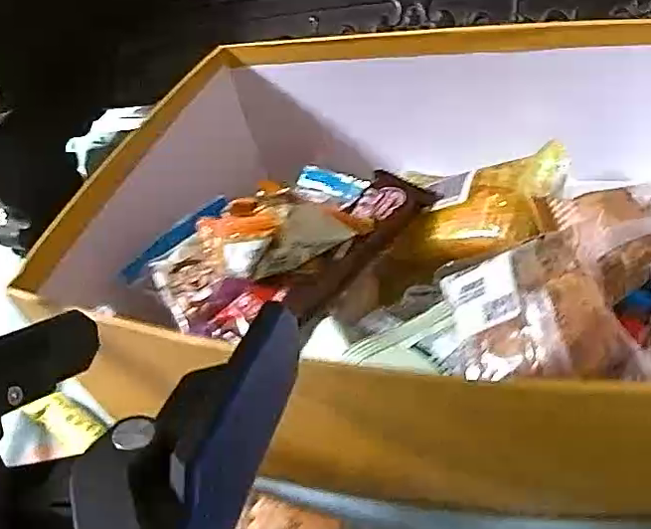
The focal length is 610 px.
Check: the spot at pixel column 607, row 387 nearer than 30 cm to camera? (yes/no)

Yes

Please report the distance between the lens and the spot at pixel column 241, row 238. Use centimetres.

26.1 cm

Is the spot at pixel column 546, row 155 out past 37 cm from the camera? (yes/no)

No

Which sits further from the lens, the spot at pixel column 1, row 178 or the spot at pixel column 613, row 457?

The spot at pixel column 1, row 178

